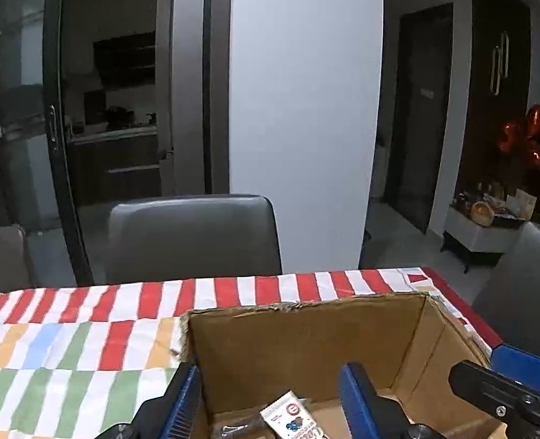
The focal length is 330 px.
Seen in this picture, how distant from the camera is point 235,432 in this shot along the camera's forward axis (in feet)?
0.895

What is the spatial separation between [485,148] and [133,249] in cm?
257.2

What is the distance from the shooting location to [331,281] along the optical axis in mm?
604

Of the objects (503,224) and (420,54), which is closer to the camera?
(503,224)

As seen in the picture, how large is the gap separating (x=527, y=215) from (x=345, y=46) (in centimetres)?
206.6

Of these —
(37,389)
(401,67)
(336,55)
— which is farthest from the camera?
(401,67)

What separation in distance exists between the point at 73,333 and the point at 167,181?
47.55 inches

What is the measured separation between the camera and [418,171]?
9.788 ft

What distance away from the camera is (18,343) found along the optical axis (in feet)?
1.307

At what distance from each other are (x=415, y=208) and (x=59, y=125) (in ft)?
9.694

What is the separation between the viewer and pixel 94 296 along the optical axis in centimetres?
53.3

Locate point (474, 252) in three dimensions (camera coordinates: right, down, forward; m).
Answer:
(1.561, 0.184, 2.186)

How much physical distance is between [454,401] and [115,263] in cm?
66.6

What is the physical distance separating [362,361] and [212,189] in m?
1.111

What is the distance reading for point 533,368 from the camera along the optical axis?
0.122 metres

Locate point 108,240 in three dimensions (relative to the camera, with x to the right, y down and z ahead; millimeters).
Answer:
(-352, 34, 664)

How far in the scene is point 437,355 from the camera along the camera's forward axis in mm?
273

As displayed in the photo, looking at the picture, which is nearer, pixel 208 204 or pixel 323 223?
pixel 208 204

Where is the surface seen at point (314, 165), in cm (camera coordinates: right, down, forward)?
(18.1, -22.7, 135.5)

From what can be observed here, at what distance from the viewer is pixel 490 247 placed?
6.715 feet

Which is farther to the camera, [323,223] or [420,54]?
[420,54]

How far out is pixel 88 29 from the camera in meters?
2.687

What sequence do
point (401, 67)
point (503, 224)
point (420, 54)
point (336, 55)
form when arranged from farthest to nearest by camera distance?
1. point (401, 67)
2. point (420, 54)
3. point (503, 224)
4. point (336, 55)
